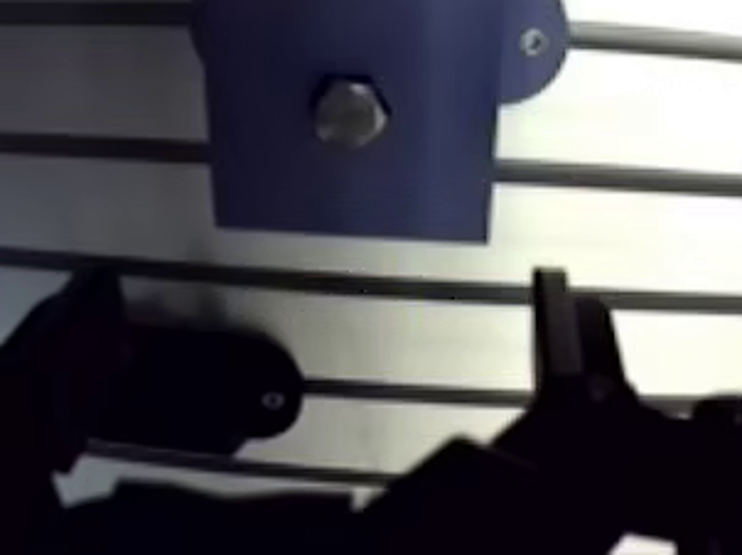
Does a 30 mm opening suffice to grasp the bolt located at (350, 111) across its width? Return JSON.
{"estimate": true}
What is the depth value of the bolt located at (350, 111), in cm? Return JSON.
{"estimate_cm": 22.7}
